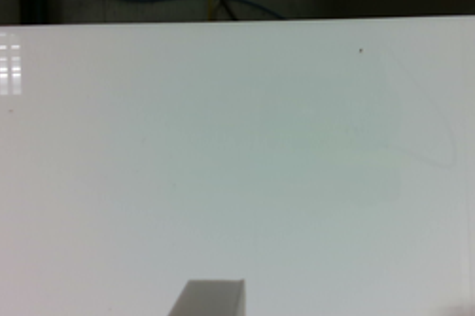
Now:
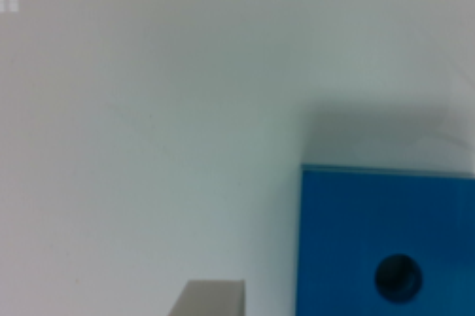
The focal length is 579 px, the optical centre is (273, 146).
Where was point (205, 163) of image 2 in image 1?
out of view
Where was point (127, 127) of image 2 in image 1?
out of view
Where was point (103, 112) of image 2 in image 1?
out of view
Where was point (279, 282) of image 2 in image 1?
out of view
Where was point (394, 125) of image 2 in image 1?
out of view
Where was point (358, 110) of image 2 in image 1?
out of view
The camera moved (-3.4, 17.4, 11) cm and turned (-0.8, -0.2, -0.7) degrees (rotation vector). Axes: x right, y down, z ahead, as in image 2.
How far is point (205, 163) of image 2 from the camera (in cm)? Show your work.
Match in image 1: out of view, so can't triangulate
Depth ≈ 24.4 cm
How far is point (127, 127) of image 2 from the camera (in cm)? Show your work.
Match in image 1: out of view, so can't triangulate
Depth ≈ 24.3 cm
